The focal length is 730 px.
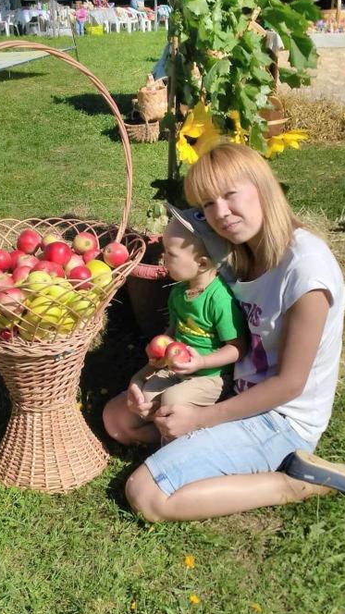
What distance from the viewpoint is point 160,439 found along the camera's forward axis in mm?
3127

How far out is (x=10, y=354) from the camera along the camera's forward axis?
8.56 feet

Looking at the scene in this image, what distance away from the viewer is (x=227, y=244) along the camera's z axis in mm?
2870

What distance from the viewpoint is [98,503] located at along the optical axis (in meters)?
2.92

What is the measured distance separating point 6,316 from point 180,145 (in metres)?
1.19

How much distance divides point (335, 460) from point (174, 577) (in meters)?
0.94

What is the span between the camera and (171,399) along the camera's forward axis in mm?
2850

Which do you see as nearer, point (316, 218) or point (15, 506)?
point (15, 506)

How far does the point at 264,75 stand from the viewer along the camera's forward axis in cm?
311

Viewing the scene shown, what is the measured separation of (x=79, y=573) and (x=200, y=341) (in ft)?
3.28

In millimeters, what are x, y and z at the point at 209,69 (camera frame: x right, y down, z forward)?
(157, -1003, 3091)

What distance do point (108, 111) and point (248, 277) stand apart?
7854 millimetres

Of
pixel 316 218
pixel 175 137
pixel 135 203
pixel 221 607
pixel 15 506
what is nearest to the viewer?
pixel 221 607

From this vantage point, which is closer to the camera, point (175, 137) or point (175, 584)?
point (175, 584)

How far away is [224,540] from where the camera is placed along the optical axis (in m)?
2.70

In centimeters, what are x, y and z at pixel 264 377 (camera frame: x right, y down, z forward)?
(35, 27, 282)

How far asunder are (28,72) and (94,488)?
11.7 meters

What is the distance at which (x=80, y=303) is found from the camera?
8.63 ft

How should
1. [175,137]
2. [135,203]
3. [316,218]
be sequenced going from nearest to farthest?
[175,137], [316,218], [135,203]

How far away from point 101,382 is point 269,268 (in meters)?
1.36

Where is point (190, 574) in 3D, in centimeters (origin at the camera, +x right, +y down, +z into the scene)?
(7, 94, 257)

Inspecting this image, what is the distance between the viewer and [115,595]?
2496 millimetres

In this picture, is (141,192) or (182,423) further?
(141,192)
